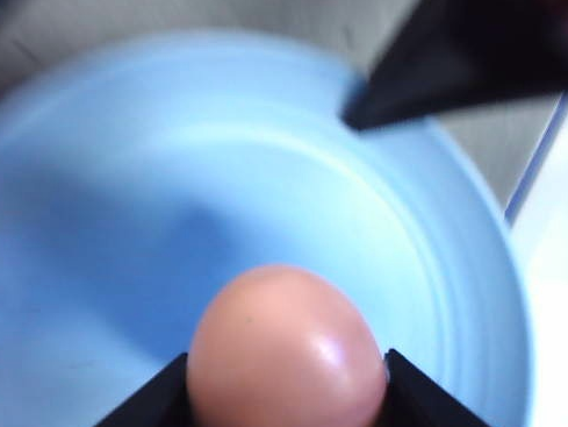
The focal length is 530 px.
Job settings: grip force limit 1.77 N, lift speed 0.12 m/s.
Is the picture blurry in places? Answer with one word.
Yes
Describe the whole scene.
A brownish-pink egg is held between dark gripper fingers at the bottom of the view. Behind it is a round, light blue dish on a greyish surface, with a bright white area at the right. Another dark, pointed object reaches in from the upper right, and much of the picture is blurry.
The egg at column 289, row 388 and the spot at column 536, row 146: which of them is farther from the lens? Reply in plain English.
Between the egg at column 289, row 388 and the spot at column 536, row 146, the one lying at greater depth is the spot at column 536, row 146.
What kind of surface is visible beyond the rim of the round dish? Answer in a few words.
A greyish surface
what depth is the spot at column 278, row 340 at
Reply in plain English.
The spot at column 278, row 340 is at a depth of 3.9 in.
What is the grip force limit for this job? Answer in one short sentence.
The grip force limit is 1.77 N.
